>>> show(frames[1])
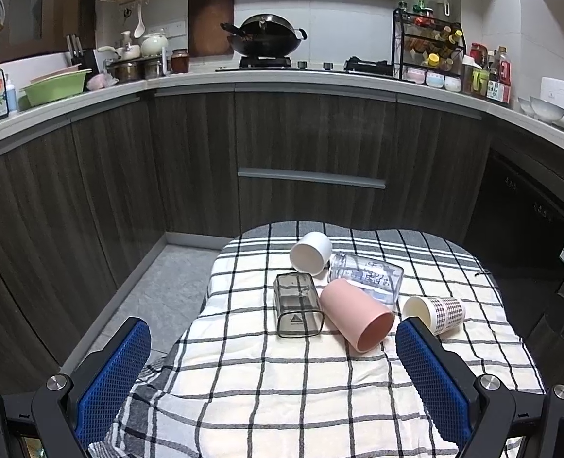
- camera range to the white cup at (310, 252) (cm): 53.5
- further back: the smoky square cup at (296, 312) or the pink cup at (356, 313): smoky square cup
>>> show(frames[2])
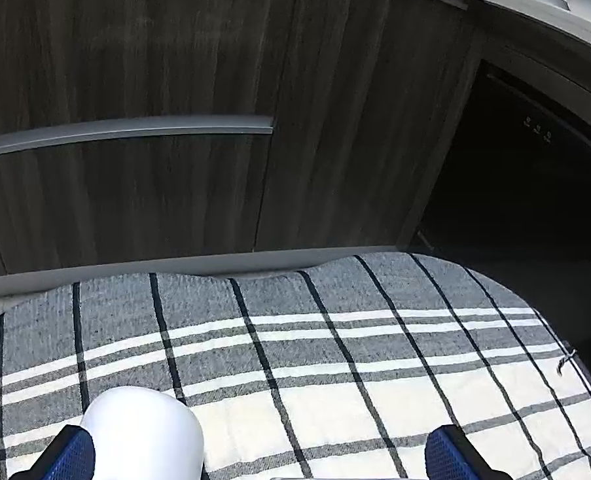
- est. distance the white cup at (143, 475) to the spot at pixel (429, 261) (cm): 34.1
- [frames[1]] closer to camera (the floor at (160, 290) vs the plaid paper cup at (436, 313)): plaid paper cup
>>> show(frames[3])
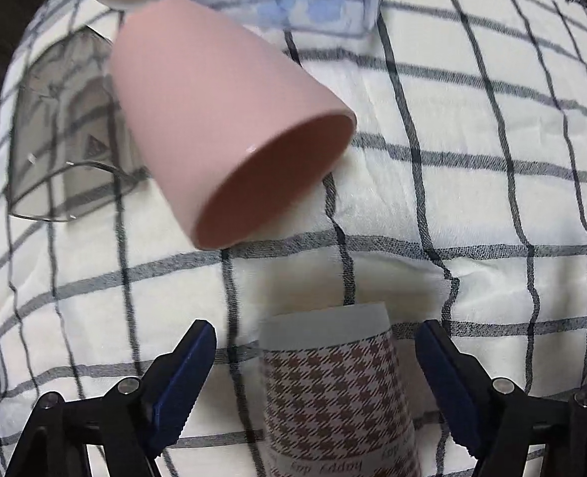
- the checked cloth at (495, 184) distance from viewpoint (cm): 13.9
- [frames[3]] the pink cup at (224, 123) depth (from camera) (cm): 7.9
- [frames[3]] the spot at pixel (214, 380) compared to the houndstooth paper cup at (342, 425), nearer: houndstooth paper cup at (342, 425)
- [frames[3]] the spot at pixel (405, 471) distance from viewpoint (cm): 8.3
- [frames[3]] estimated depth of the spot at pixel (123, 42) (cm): 9.9
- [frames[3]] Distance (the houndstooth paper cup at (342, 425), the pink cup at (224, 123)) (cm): 9.6
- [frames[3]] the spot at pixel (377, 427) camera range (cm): 8.5
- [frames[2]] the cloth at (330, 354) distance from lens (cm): 28.4
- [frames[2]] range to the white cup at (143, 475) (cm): 13.6
